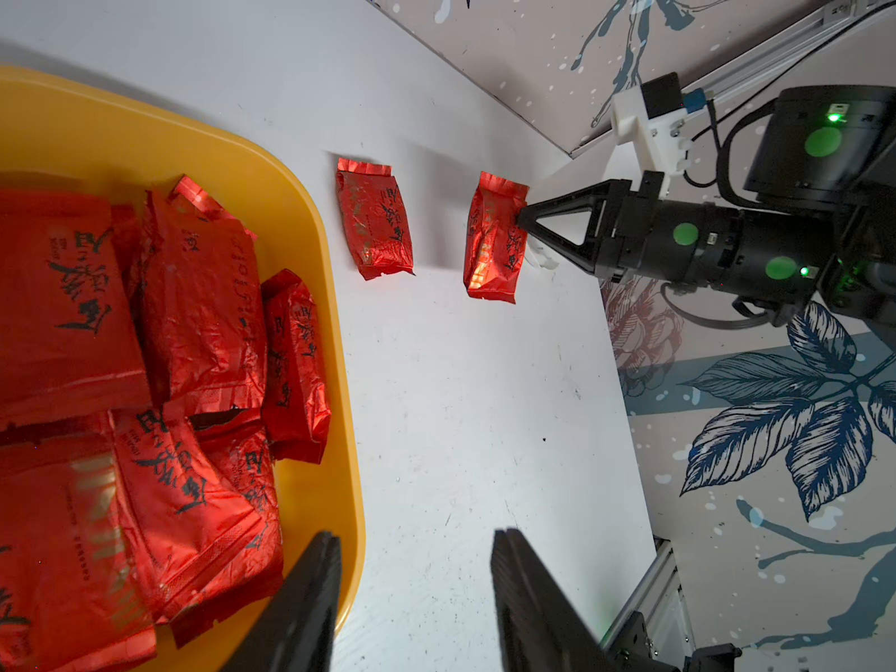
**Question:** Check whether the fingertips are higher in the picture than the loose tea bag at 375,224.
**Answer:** No.

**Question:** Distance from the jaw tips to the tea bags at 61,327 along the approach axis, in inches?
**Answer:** That'd be 2.5 inches.

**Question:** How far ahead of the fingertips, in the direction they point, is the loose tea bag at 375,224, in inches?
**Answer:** The loose tea bag at 375,224: 10.1 inches.

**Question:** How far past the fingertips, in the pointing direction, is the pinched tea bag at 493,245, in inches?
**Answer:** 10.4 inches.

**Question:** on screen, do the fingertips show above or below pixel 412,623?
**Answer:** In the 2D image, the fingertips are above pixel 412,623.

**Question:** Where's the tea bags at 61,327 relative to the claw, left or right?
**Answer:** Looks like left.

